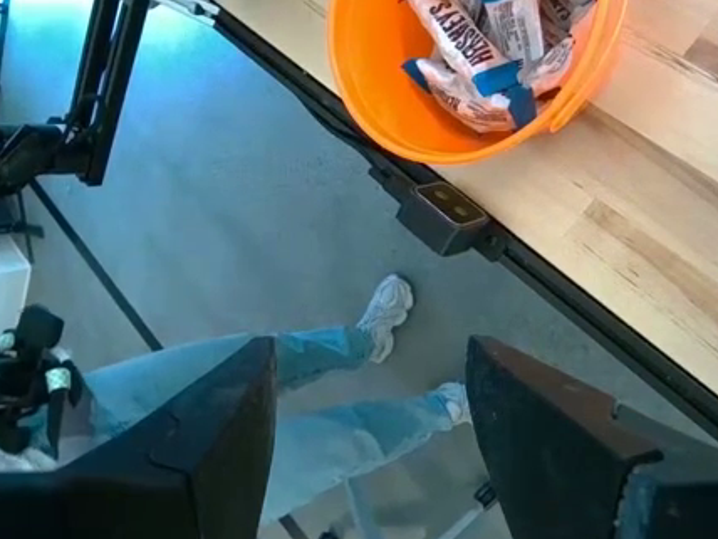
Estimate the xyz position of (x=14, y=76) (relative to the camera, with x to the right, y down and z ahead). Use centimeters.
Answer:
(-176.0, -98.4, 265.5)

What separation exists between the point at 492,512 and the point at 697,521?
1.489 m

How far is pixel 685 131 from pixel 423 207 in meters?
0.154

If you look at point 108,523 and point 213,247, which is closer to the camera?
point 108,523

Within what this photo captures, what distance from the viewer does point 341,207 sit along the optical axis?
1.550 metres

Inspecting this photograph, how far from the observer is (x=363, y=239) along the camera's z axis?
152.1 cm

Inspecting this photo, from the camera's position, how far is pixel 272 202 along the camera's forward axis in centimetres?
170.6

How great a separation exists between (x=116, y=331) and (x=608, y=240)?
245.0cm

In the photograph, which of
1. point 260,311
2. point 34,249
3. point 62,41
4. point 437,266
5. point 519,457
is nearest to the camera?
point 519,457

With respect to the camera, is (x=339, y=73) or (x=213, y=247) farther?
(x=213, y=247)

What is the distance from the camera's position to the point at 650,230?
1.107 ft

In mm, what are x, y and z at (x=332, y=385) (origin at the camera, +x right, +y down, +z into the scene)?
(-83, 356, 1682)

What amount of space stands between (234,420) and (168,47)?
2.097m

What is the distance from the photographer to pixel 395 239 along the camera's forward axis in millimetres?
1460

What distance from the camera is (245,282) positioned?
72.59 inches

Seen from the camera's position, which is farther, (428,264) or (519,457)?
(428,264)

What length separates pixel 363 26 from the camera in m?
0.320

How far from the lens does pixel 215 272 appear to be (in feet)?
6.326

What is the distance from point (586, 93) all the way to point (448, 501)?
1.446 meters

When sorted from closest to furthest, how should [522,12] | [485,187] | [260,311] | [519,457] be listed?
1. [519,457]
2. [522,12]
3. [485,187]
4. [260,311]

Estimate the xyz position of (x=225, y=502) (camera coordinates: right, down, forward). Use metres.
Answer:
(-0.018, 0.031, 0.070)

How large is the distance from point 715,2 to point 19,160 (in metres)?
0.642

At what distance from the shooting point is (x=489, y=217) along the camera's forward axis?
1.289 feet
